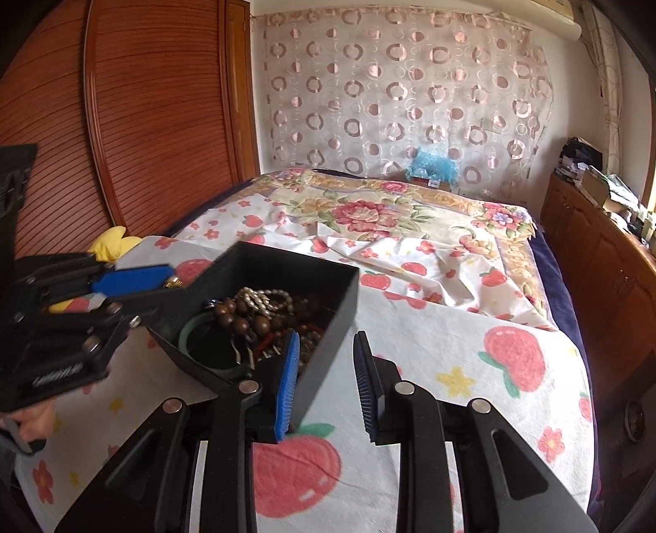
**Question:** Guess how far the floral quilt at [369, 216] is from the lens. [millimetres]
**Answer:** Roughly 1007 mm.

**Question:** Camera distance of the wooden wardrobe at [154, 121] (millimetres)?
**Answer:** Roughly 692 mm.

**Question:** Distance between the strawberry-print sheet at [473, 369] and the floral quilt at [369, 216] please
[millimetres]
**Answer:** Roughly 876 mm.

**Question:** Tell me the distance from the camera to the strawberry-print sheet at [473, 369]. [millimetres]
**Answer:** Roughly 180 mm.

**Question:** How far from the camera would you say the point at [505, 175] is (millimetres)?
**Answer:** Roughly 1463 mm.

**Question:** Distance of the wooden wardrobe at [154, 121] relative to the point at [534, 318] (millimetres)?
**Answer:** Roughly 1273 mm.

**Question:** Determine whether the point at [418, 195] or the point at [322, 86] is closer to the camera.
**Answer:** The point at [418, 195].

